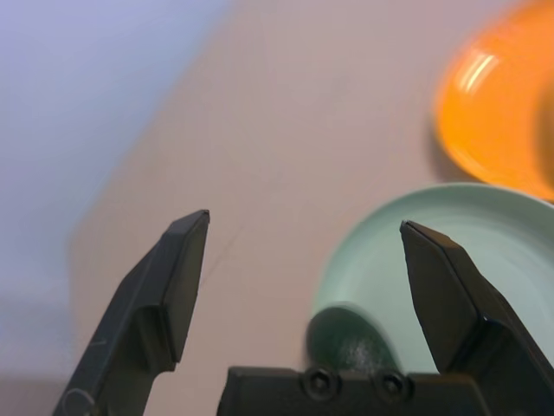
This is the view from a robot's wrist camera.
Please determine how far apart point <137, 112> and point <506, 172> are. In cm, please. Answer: 63.8
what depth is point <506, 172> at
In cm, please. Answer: 22.9
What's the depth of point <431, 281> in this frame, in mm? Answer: 99
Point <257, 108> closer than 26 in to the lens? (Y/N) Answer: Y.
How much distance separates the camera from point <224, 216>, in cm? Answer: 45.2
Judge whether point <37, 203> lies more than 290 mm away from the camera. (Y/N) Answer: Y.
